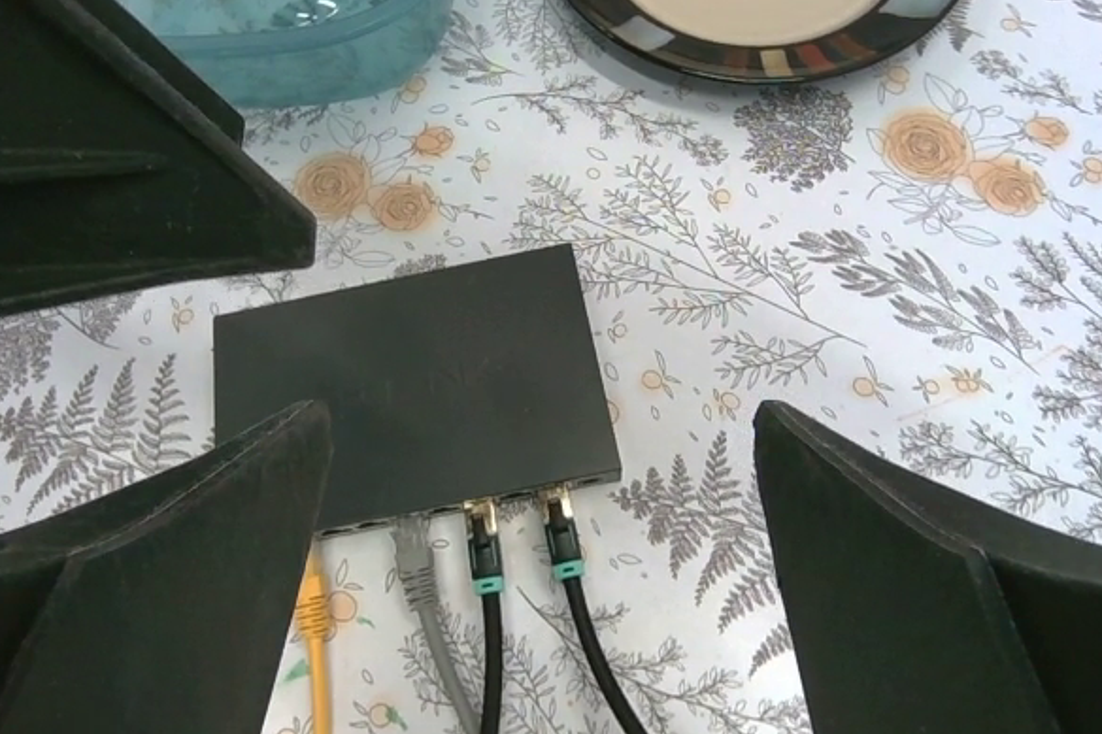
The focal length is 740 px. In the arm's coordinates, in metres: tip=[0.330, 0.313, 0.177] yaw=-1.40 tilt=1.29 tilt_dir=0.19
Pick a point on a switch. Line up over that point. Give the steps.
Switch: pixel (416, 378)
Where the gripper would land: (578, 531)
Error right in the image: about -0.065 m
Error up in the image: about 0.060 m
Image right, in the arm's axes = (cos(yaw), sin(yaw)) = (cos(-1.40), sin(-1.40)) = (0.170, -0.985)
Image up, in the arm's axes = (-sin(yaw), cos(yaw)) = (0.985, 0.170)
Move = error right * image right + error up * image up = -0.065 * (0.170, -0.985) + 0.060 * (0.985, 0.170) = (0.048, 0.074) m
Target = tip + move = (0.330, 0.313) + (0.048, 0.074) = (0.378, 0.387) m
Length of the move = sqrt(0.048^2 + 0.074^2) = 0.088 m
Lined up to begin with (within 0.02 m)? 0.088 >= 0.02, so no
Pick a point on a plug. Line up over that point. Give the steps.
Plug: pixel (316, 612)
Where the gripper would land: (578, 531)
Error right in the image: about -0.102 m
Error up in the image: about -0.028 m
Image right, in the arm's axes = (cos(yaw), sin(yaw)) = (cos(-1.40), sin(-1.40)) = (0.170, -0.985)
Image up, in the arm's axes = (-sin(yaw), cos(yaw)) = (0.985, 0.170)
Move = error right * image right + error up * image up = -0.102 * (0.170, -0.985) + (-0.028) * (0.985, 0.170) = (-0.045, 0.096) m
Target = tip + move = (0.330, 0.313) + (-0.045, 0.096) = (0.285, 0.409) m
Length of the move = sqrt((-0.045)^2 + 0.096^2) = 0.106 m
Lined up to begin with (within 0.02 m)? 0.106 >= 0.02, so no
